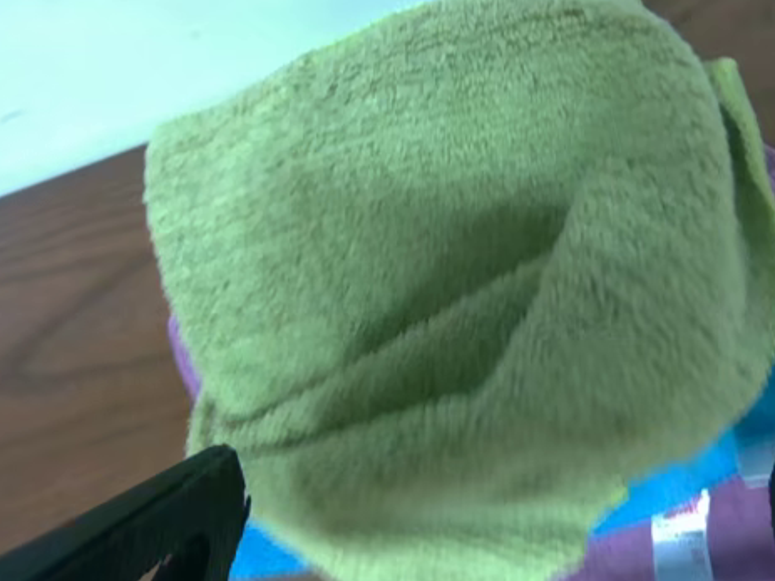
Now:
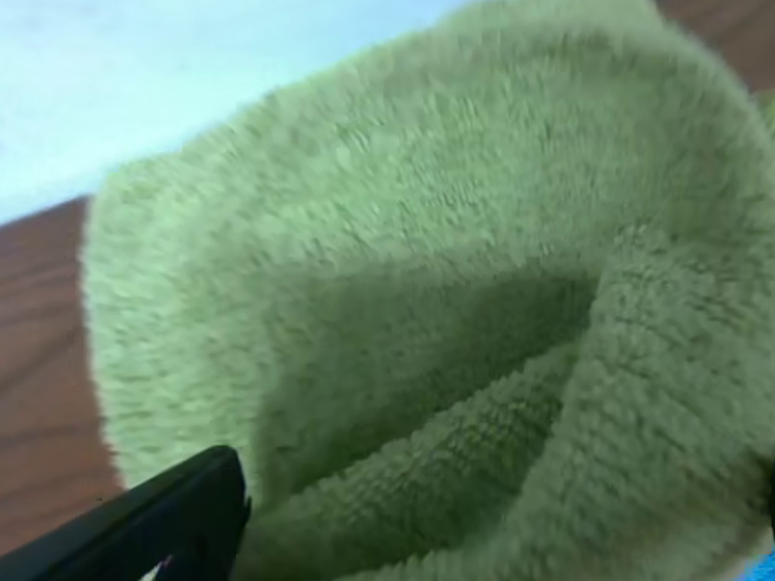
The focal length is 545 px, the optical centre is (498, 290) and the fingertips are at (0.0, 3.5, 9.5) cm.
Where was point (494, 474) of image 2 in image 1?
[491, 344]
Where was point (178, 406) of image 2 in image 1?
[240, 310]
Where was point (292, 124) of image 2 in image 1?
[327, 79]
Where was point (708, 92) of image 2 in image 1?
[659, 48]
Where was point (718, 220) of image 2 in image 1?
[664, 146]
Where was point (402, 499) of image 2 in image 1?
[422, 367]
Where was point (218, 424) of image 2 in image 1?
[275, 321]
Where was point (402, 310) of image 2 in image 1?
[420, 229]
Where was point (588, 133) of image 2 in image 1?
[567, 84]
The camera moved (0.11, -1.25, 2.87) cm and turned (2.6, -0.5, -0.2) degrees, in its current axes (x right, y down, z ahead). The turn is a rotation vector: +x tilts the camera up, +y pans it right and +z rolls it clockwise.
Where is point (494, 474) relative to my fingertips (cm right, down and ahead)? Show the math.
Match in image 1: (491, 344)
Lens distortion: small
With the camera's turn undone = (491, 344) rotated by (-2.6, 0.5, 0.2) degrees = (495, 369)
Shift in y = 369 - 474 = -105 px
Pixels from centre = 369 - 290 = 79 px
Depth = (focal length * move down - pixels from centre * move ahead) / shift = (545 * (-1.25) - 79 * 2.87) / (-105) = (-681.25 - 226.73) / (-105) = -907.98 / (-105) = 8.6 cm
Right of the camera = (x - centre x) * depth / focal length = (494 - 498) * 8.6 / 545 = -0.1 cm
Down from the camera = (y - centre y) * depth / focal length = (474 - 290) * 8.6 / 545 = 2.9 cm
From the fingertips = (right, down, depth) - fingertips = (-0.1, 2.9, 8.6) - (0.0, 3.5, 9.5) = (-0.1, -0.6, -0.9) cm
Would the fingertips close on that exact spot? yes
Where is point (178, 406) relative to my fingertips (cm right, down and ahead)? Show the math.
Match in image 1: (240, 310)
Lens distortion: small
With the camera's turn undone = (240, 310) rotated by (-2.6, 0.5, 0.2) degrees = (245, 334)
Shift in y = 334 - 406 = -72 px
Pixels from centre = 334 - 290 = 44 px
Depth = (focal length * move down - pixels from centre * move ahead) / shift = (545 * (-1.25) - 44 * 2.87) / (-72) = (-681.25 - 126.28) / (-72) = -807.53 / (-72) = 11.2 cm
Right of the camera = (x - centre x) * depth / focal length = (178 - 498) * 11.2 / 545 = -6.6 cm
Down from the camera = (y - centre y) * depth / focal length = (406 - 290) * 11.2 / 545 = 2.4 cm
From the fingertips = (right, down, depth) - fingertips = (-6.6, 2.4, 11.2) - (0.0, 3.5, 9.5) = (-6.6, -1.1, 1.7) cm
Would the fingertips close on that exact spot? no
